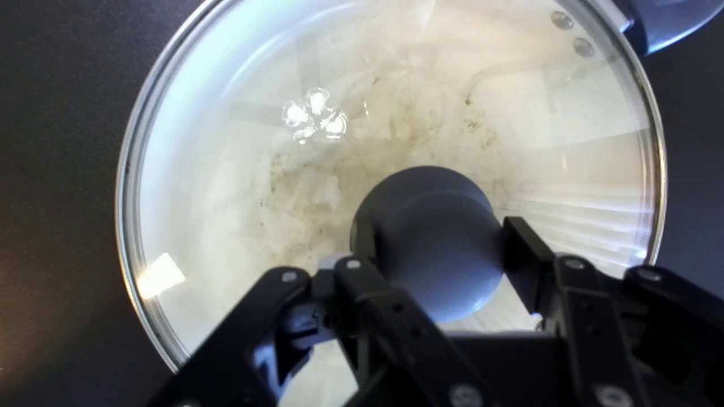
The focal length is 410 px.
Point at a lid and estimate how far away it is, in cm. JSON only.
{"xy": [313, 95], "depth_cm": 25.2}
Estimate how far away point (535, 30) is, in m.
0.23
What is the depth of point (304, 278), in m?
0.12
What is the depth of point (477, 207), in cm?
16.2
